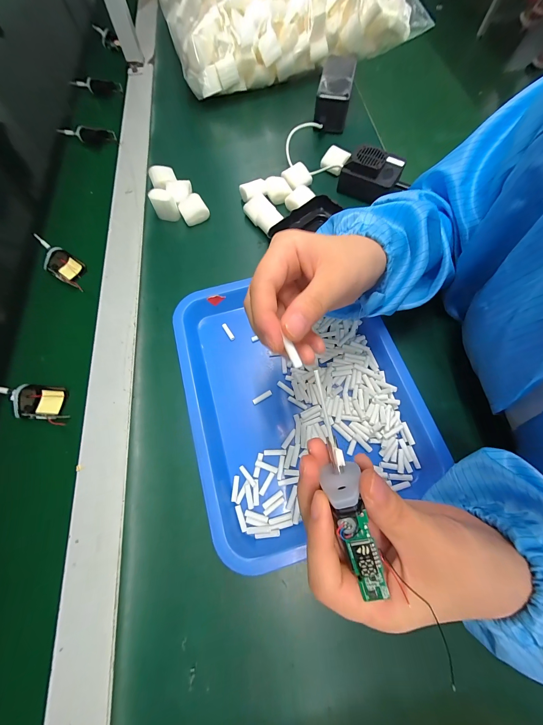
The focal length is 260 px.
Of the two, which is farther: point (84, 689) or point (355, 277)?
point (84, 689)

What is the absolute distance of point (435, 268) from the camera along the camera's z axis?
0.25m

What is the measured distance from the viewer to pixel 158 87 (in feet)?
1.63

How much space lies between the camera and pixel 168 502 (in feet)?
0.84

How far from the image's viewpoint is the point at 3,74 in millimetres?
765

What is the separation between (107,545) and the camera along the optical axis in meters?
0.24

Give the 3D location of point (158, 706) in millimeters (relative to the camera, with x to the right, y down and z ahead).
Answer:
(-87, 267, 203)

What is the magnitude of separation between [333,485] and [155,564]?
210mm

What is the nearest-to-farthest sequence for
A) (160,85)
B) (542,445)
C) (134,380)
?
(542,445), (134,380), (160,85)

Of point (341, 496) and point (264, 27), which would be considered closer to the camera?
point (341, 496)

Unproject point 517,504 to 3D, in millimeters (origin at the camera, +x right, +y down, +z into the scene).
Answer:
(154, 89, 164)

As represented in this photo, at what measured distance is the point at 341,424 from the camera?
0.887 ft

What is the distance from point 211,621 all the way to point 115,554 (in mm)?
102

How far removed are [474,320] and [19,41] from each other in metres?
1.32

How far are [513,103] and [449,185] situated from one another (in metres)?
0.07

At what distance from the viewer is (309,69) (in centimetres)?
50.6

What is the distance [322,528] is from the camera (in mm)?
118

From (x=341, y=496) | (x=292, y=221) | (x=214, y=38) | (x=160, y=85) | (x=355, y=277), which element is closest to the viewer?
(x=341, y=496)

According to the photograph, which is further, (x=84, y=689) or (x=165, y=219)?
(x=165, y=219)

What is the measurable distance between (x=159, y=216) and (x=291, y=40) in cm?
41.1

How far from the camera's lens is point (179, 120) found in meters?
0.46

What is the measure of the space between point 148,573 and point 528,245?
1.309 feet

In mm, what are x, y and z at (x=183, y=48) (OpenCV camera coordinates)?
(-153, -544, 455)
